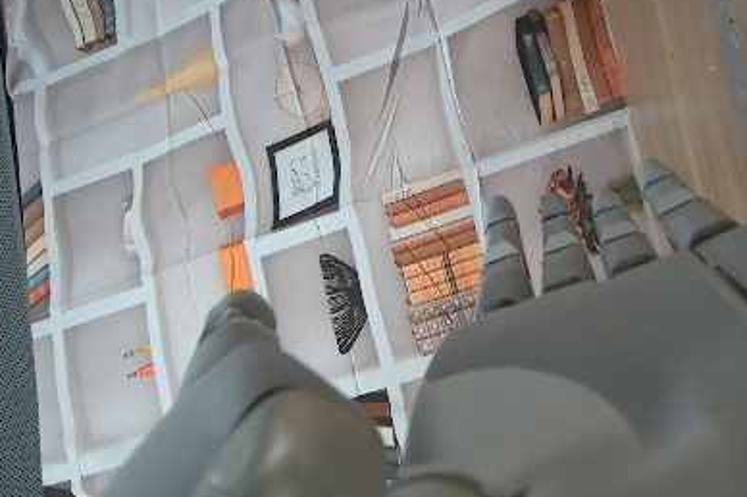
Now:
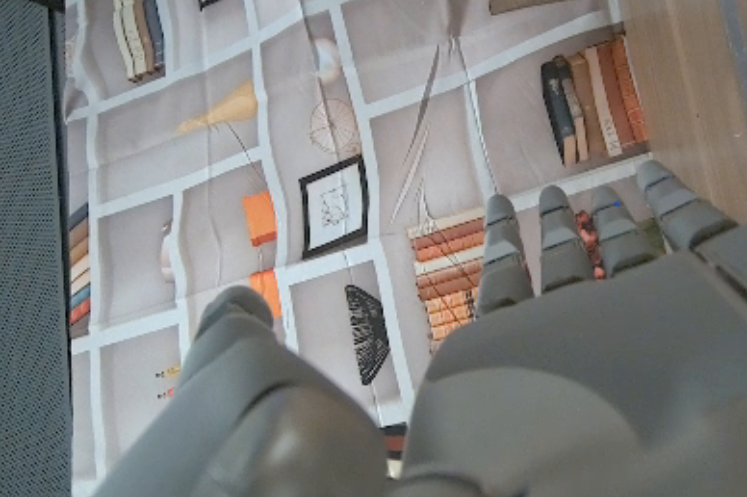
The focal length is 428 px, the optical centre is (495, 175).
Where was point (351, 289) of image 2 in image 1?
[325, 259]
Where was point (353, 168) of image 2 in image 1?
[323, 134]
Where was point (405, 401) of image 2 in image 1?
[384, 369]
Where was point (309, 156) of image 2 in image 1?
[275, 124]
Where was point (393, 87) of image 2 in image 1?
[362, 48]
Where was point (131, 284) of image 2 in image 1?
[93, 263]
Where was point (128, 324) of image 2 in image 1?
[91, 304]
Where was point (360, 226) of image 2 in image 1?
[332, 193]
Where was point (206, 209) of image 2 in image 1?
[169, 182]
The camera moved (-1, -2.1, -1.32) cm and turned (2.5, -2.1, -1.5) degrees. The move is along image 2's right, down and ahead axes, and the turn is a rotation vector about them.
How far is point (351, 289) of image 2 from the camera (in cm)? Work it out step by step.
Same point in image 1: (325, 259)
Lens distortion: small, but non-square pixels can throw off triangulation
Estimated depth ≈ 54.6 cm
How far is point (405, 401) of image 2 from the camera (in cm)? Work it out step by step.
Same point in image 1: (384, 369)
Lens distortion: small, but non-square pixels can throw off triangulation
Estimated depth ≈ 51.6 cm
